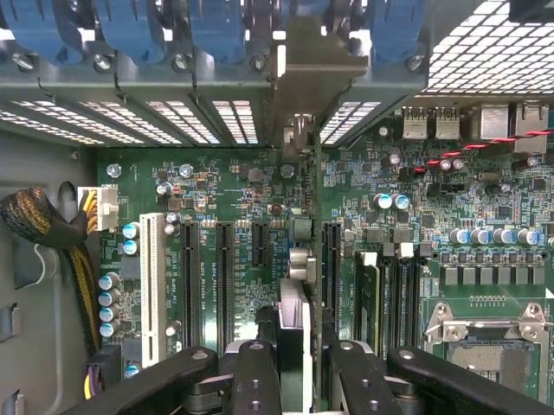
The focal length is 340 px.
Input: For this image, determine the depth of the spot at (x=373, y=292). Roughly is fine.
Output: 18 cm
Input: The spot at (x=148, y=18) from the spot at (x=373, y=292), distance? Roughly is fine.
Output: 15 cm
Input: Say the depth of the spot at (x=148, y=18). Roughly is fine.
Output: 7 cm
Input: Could you tell me how far apart the spot at (x=231, y=232) and the spot at (x=40, y=297) really are? Roughly is fine.
Output: 10 cm
Input: How far off is the spot at (x=341, y=312) from whoever took this picture? Roughly is fine.
Output: 20 cm
Input: If I'm looking through this camera, how far away is the spot at (x=441, y=240)? Roughly is fine.
Output: 20 cm
Input: how about the spot at (x=47, y=401), is it farther than 7 cm from the camera
Output: Yes
Input: Let me know the depth of the spot at (x=40, y=297). Roughly is fine.
Output: 16 cm
